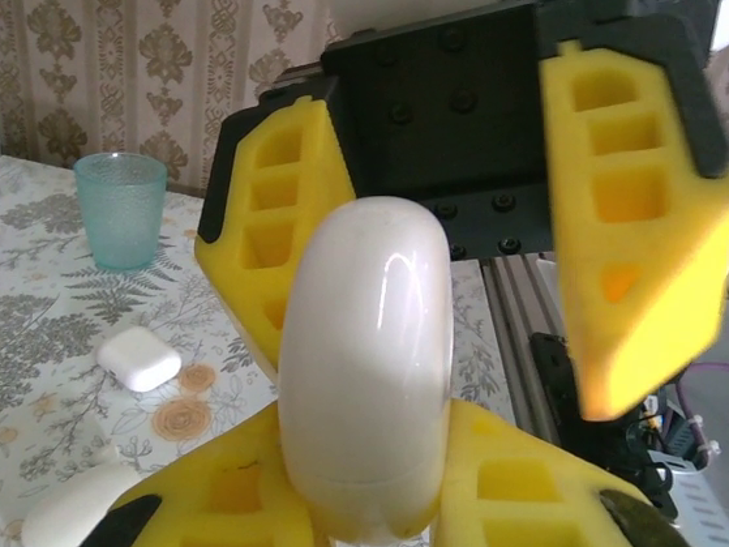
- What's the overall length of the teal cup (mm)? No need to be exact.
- about 113 mm
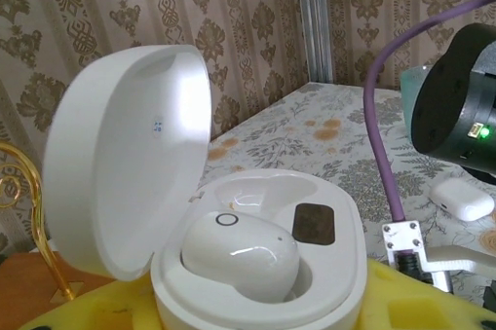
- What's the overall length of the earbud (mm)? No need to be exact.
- about 20 mm
